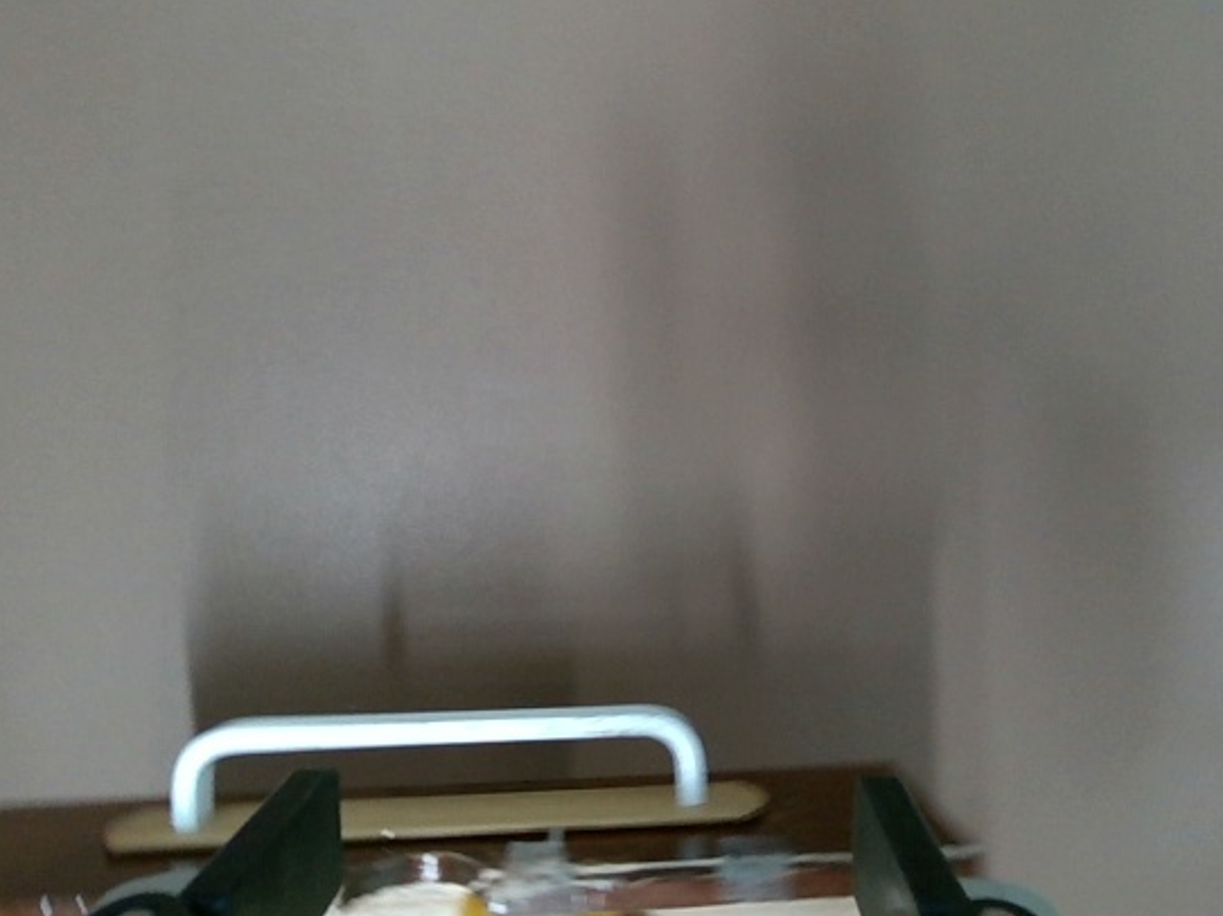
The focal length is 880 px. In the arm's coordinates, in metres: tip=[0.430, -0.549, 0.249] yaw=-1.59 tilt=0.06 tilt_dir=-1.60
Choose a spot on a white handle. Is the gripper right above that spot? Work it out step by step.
White handle: at (619, 720)
Where the gripper would land: (601, 547)
Gap right in the image ≈ 0.006 m
Gap up in the image ≈ -0.032 m
Image right, in the arm's axes = (cos(yaw), sin(yaw)) = (cos(-1.59), sin(-1.59)) = (-0.019, -1.000)
Image up, in the arm's axes = (-sin(yaw), cos(yaw)) = (1.000, -0.019)
Move = gap right × image right + gap up × image up = 0.006 × (-0.019, -1.000) + (-0.032) × (1.000, -0.019) = (-0.032, -0.005) m
New position = tip + move = (0.430, -0.549) + (-0.032, -0.005) = (0.398, -0.554) m
Distance to move = √((-0.032)² + (-0.005)²) = 0.032 m
Lined up (within 0.02 m)? 0.032 ≥ 0.02, so no
